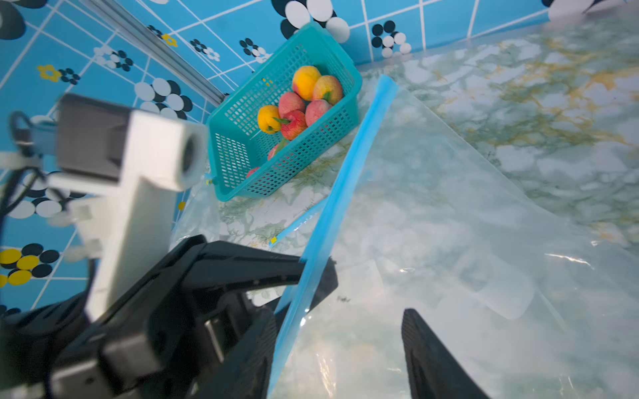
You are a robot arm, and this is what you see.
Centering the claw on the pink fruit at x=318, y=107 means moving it 3.2 centimetres to the left and 3.5 centimetres up.
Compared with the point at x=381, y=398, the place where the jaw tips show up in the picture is higher.
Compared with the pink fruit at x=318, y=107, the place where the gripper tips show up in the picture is lower.
